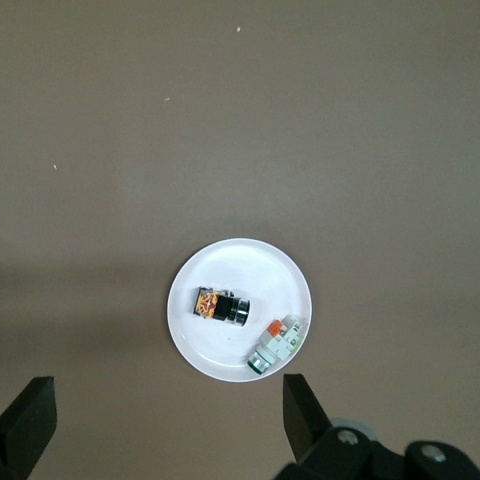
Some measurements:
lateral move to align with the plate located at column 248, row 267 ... right 0.084 m
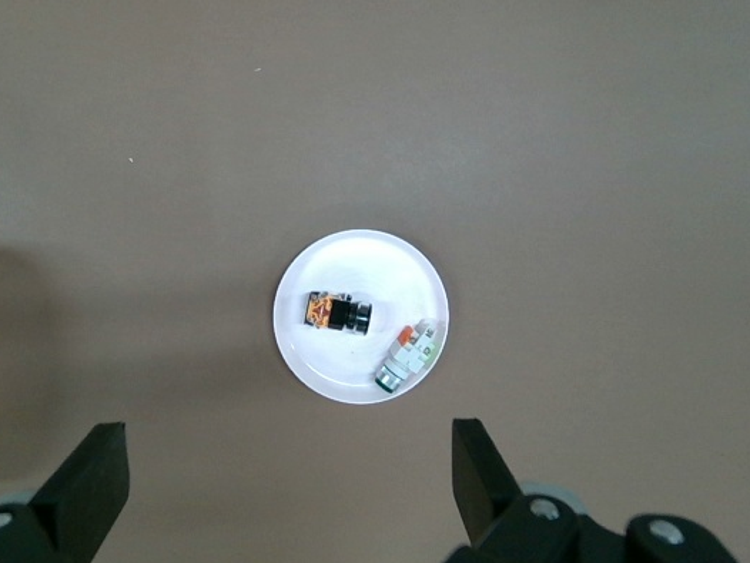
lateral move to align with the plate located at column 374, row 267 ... right 0.067 m
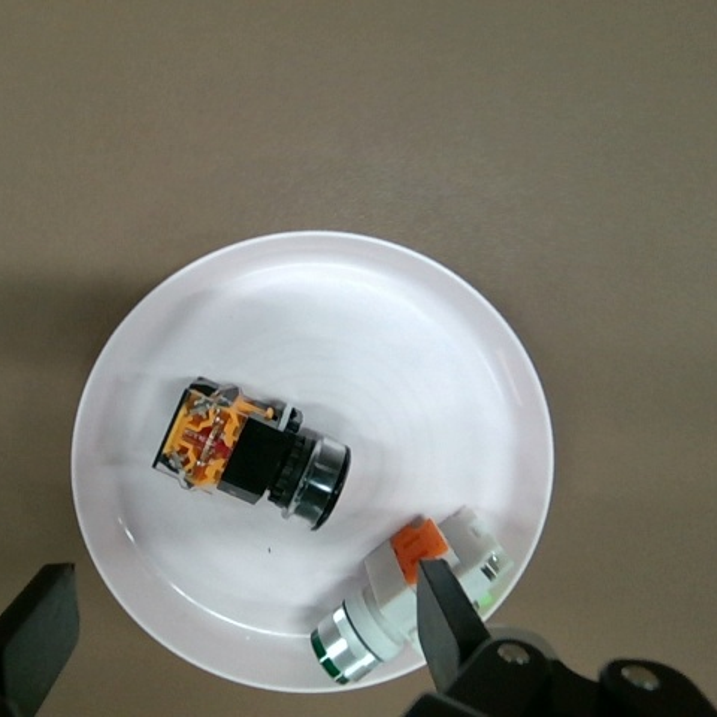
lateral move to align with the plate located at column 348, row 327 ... right 0.037 m
